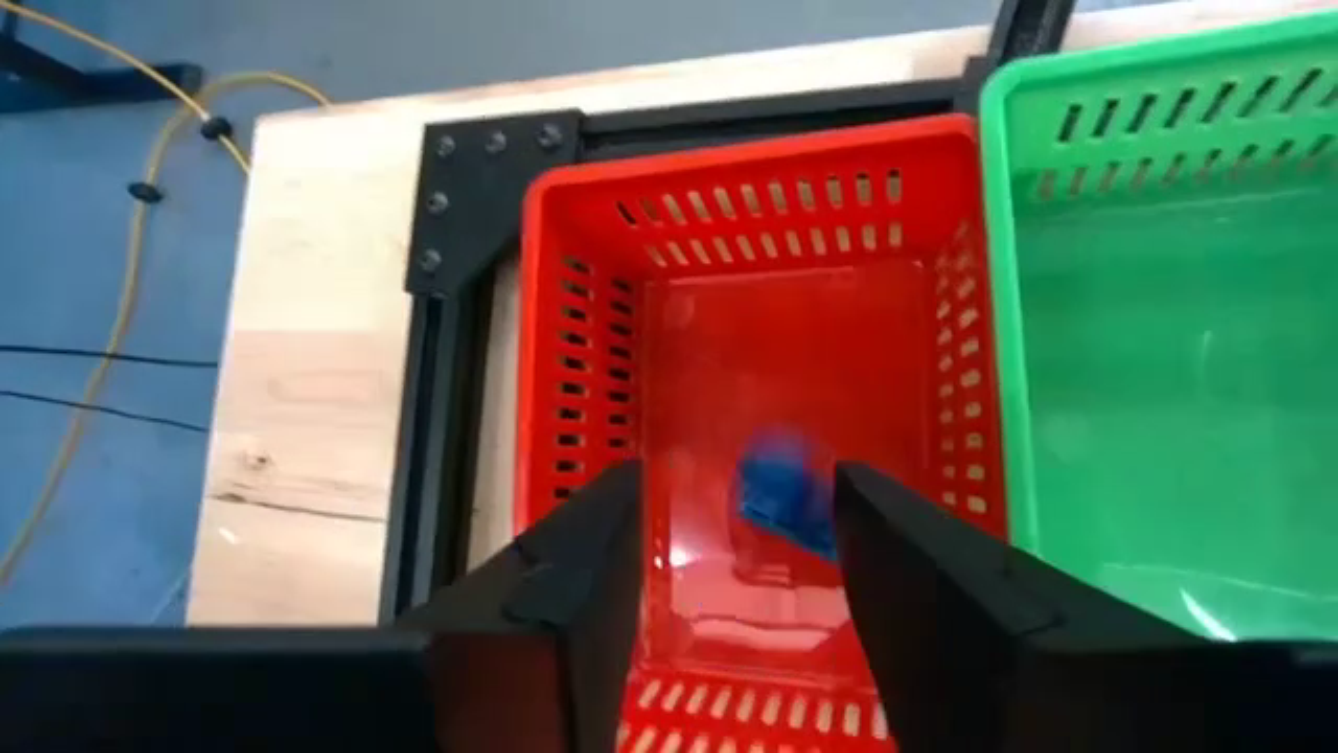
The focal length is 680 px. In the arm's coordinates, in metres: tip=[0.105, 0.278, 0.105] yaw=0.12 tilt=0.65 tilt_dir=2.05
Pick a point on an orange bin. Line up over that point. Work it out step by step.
Orange bin: at (755, 289)
Spot straight below the gripper: (793, 524)
Gap right in the image ~ -0.008 m
Gap up in the image ~ 0.071 m
Image right, in the arm's axes = (cos(yaw), sin(yaw)) = (cos(0.12), sin(0.12)) = (0.993, 0.120)
Image up, in the arm's axes = (-sin(yaw), cos(yaw)) = (-0.120, 0.993)
Move = gap right * image right + gap up * image up = -0.008 * (0.993, 0.120) + 0.071 * (-0.120, 0.993) = (-0.016, 0.070) m
Goal = tip + move = (0.105, 0.278) + (-0.016, 0.070) = (0.089, 0.348) m
Length of the move = sqrt((-0.016)**2 + 0.070**2) = 0.072 m
Already lined up (within 0.02 m)? 0.072 >= 0.02, so no
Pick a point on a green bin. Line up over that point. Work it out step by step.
Green bin: at (1159, 145)
Spot straight below the gripper: (793, 524)
Gap right in the image ~ 0.093 m
Gap up in the image ~ 0.083 m
Image right, in the arm's axes = (cos(yaw), sin(yaw)) = (cos(0.12), sin(0.12)) = (0.993, 0.120)
Image up, in the arm's axes = (-sin(yaw), cos(yaw)) = (-0.120, 0.993)
Move = gap right * image right + gap up * image up = 0.093 * (0.993, 0.120) + 0.083 * (-0.120, 0.993) = (0.082, 0.094) m
Goal = tip + move = (0.105, 0.278) + (0.082, 0.094) = (0.187, 0.372) m
Length of the move = sqrt(0.082**2 + 0.094**2) = 0.125 m
Already lined up (within 0.02 m)? 0.125 >= 0.02, so no
